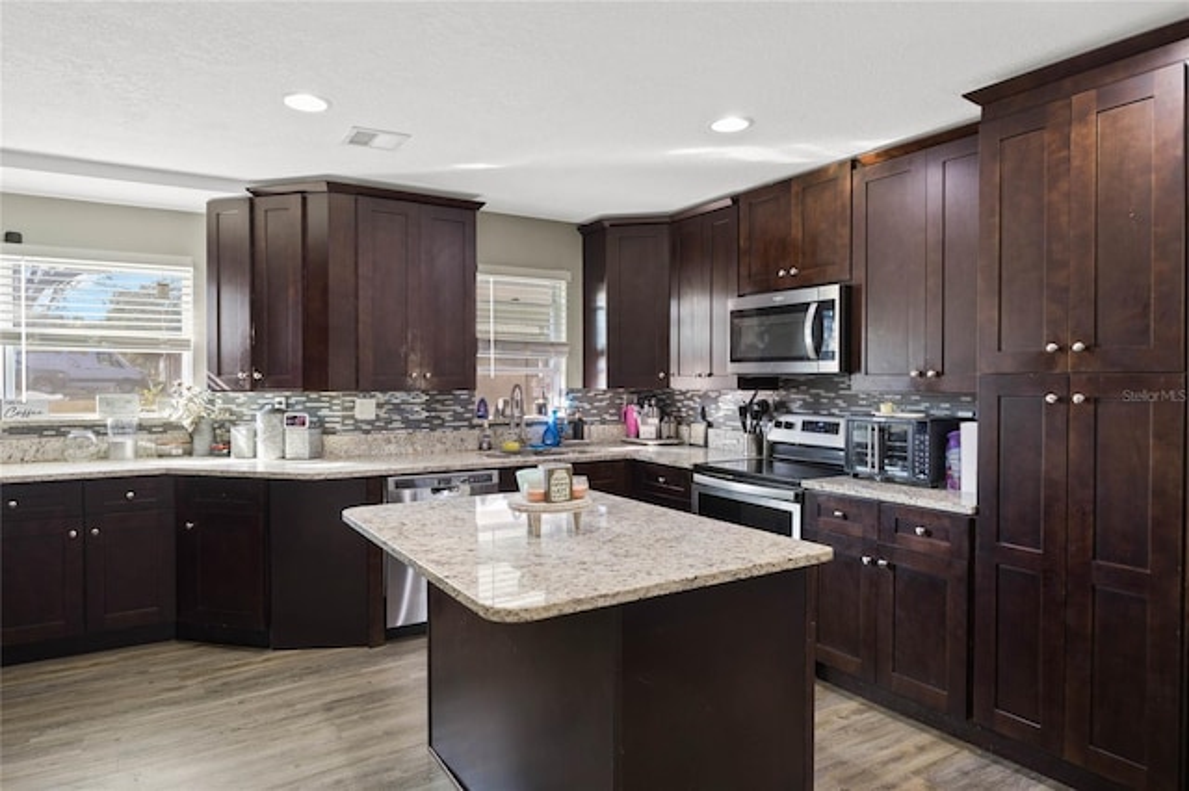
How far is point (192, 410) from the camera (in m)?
4.230
